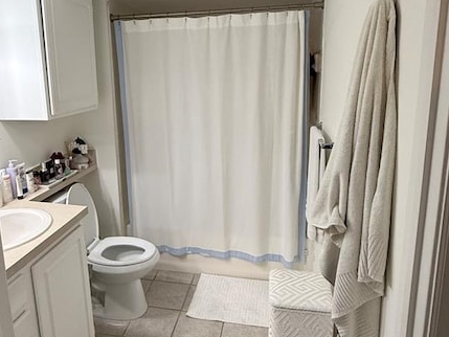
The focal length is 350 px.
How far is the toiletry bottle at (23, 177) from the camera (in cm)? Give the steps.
Opposite edges: (19, 164), (23, 195)
True span ≈ 18.3 cm
Span in pixels = √((23 − 19)² + (195 − 164)²) = 31 px
Depth = focal length × true span / span in pixels = 350 × 18.3 / 31 = 206.6 cm
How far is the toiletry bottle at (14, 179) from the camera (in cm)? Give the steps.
Opposite edges: (14, 160), (16, 199)
True span ≈ 22.0 cm
Span in pixels = √((16 − 14)² + (199 − 160)²) = 39 px
Depth = focal length × true span / span in pixels = 350 × 22.0 / 39 = 197.4 cm
